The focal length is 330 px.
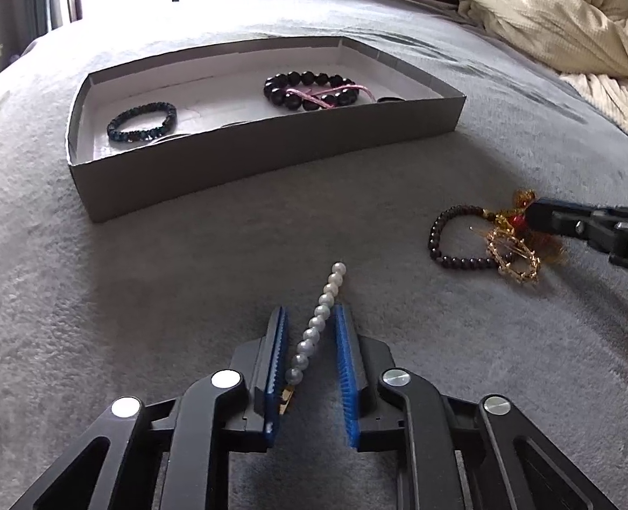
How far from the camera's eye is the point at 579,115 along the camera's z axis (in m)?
0.433

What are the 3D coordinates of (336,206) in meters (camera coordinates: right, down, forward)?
(0.012, -0.026, 0.176)

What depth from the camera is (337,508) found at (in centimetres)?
7.7

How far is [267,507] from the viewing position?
7.6 centimetres

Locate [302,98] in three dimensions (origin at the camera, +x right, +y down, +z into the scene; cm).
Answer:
(-1.0, -12.7, 24.9)

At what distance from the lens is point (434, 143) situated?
0.789ft

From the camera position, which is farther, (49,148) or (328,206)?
(49,148)

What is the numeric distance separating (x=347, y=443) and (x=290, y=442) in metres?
0.018

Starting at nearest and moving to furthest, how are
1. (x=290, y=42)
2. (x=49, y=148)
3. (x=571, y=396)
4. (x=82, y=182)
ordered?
(x=571, y=396)
(x=82, y=182)
(x=49, y=148)
(x=290, y=42)

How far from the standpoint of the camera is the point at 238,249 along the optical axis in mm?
149

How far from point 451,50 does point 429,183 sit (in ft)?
1.734

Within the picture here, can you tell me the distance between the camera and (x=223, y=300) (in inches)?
5.11

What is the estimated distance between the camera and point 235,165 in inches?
6.85

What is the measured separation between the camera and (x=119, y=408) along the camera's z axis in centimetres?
6.3

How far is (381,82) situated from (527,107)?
22.7 cm

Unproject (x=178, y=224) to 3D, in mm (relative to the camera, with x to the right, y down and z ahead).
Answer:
(-68, -15, 156)

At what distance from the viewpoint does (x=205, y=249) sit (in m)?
0.147

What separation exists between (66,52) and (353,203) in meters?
0.655

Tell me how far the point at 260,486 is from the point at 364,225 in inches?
5.09

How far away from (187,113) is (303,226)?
6.24 inches

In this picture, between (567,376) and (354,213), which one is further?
(354,213)

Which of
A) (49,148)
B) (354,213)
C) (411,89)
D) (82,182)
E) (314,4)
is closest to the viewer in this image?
(82,182)

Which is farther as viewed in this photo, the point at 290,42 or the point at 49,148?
the point at 290,42
